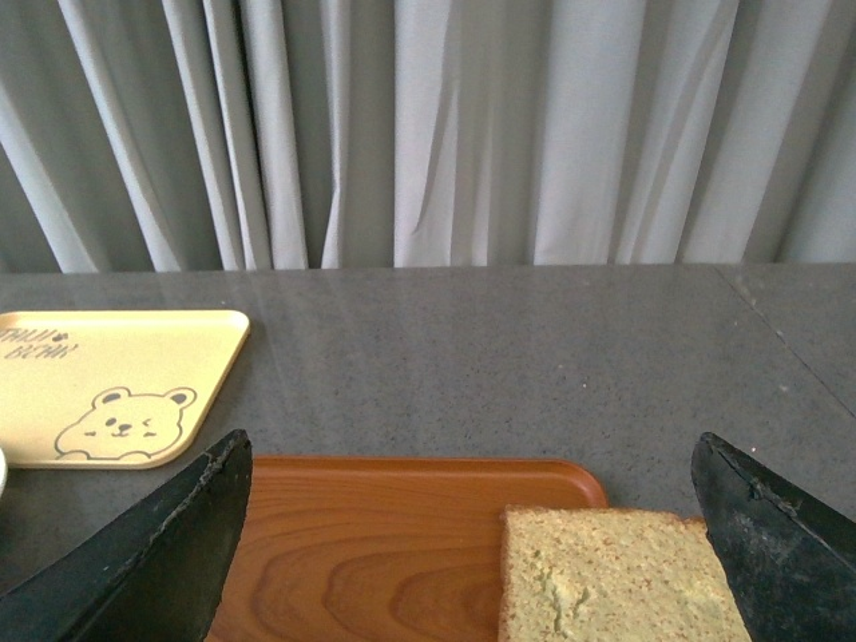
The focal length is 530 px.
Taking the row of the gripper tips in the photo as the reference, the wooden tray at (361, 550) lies below it.
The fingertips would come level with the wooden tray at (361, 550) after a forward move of 15.8 centimetres.
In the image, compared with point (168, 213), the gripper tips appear lower.
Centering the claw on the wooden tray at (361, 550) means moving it 5.3 centimetres left and 23.9 centimetres down.
